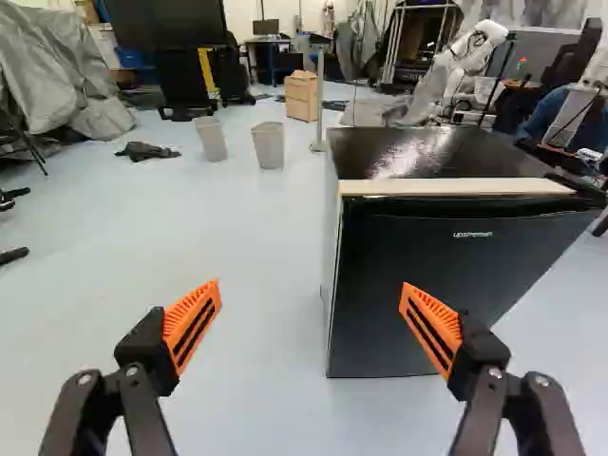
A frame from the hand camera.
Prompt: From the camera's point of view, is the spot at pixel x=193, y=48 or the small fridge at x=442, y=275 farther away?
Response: the spot at pixel x=193, y=48

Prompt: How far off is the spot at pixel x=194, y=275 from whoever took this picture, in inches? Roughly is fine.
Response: about 49 inches

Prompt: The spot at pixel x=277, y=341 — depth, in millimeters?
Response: about 964 millimeters

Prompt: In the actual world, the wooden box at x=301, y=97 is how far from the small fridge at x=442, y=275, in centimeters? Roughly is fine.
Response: about 367 centimeters

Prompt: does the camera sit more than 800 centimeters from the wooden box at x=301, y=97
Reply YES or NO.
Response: NO

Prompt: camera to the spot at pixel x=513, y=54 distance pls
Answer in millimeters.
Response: about 2450 millimeters

